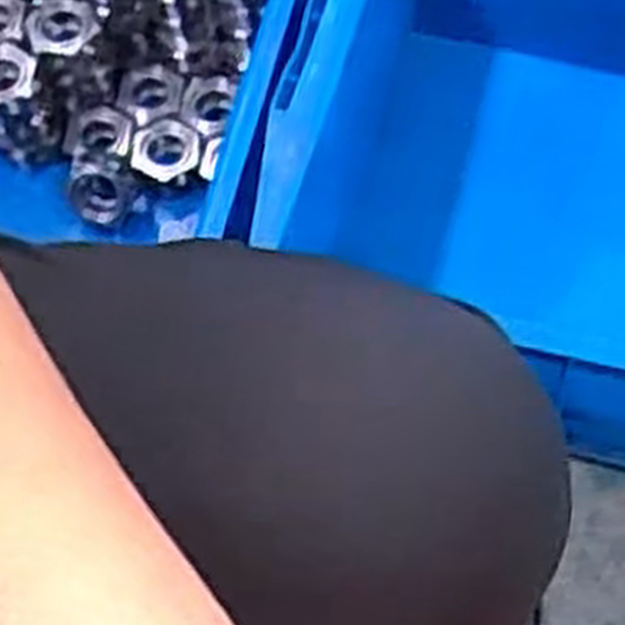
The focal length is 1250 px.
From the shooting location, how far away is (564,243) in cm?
85.7

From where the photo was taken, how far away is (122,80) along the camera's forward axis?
88.8 centimetres

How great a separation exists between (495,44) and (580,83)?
0.066 meters

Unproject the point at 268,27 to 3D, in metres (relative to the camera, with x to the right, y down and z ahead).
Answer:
(-0.024, -0.165, 0.754)

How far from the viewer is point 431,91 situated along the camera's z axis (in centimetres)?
88.7

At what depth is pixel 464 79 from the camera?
91.1 centimetres

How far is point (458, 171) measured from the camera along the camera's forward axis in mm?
880

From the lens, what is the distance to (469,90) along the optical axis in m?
0.910

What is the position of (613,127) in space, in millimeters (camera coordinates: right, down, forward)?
(213, -130, 883)

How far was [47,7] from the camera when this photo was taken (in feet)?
2.861

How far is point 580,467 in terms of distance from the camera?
0.774m

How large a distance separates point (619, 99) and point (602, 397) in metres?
0.283

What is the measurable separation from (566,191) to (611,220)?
37 millimetres

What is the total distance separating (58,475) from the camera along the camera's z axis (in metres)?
0.212

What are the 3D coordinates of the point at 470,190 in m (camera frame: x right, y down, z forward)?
(0.111, -0.085, 0.879)

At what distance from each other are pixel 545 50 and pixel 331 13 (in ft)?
0.679
